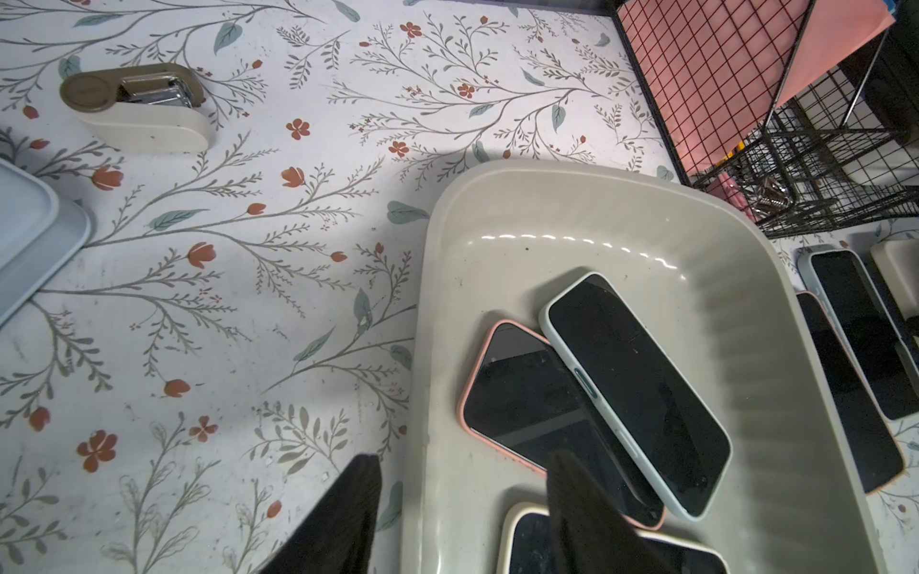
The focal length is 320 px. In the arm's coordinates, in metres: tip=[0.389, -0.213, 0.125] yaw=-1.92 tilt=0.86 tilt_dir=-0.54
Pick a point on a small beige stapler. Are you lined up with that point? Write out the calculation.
Small beige stapler: at (132, 104)
Going straight down, the gripper lands at: (418, 445)
Error right in the picture ≈ -0.183 m
Error up in the picture ≈ 0.177 m
Picture right, in the arm's axes = (cos(yaw), sin(yaw)) = (cos(-1.92), sin(-1.92)) = (-0.342, -0.940)
Picture up, in the arm's axes = (-sin(yaw), cos(yaw)) = (0.940, -0.342)
Move = error right × picture right + error up × picture up = -0.183 × (-0.342, -0.940) + 0.177 × (0.940, -0.342) = (0.229, 0.111) m
New position = tip + move = (0.389, -0.213) + (0.229, 0.111) = (0.618, -0.102) m
Distance to move = √(0.229² + 0.111²) = 0.254 m
Lined up (within 0.02 m)? 0.254 ≥ 0.02, so no
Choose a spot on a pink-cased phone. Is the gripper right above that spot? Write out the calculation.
Pink-cased phone: at (509, 453)
Going straight down, the gripper lands at: (418, 445)
Error right in the picture ≈ 0.053 m
Error up in the picture ≈ -0.004 m
Picture right, in the arm's axes = (cos(yaw), sin(yaw)) = (cos(-1.92), sin(-1.92)) = (-0.342, -0.940)
Picture up, in the arm's axes = (-sin(yaw), cos(yaw)) = (0.940, -0.342)
Move = error right × picture right + error up × picture up = 0.053 × (-0.342, -0.940) + (-0.004) × (0.940, -0.342) = (-0.022, -0.048) m
New position = tip + move = (0.389, -0.213) + (-0.022, -0.048) = (0.367, -0.261) m
Distance to move = √((-0.022)² + (-0.048)²) = 0.053 m
Lined up (within 0.02 m)? 0.053 ≥ 0.02, so no
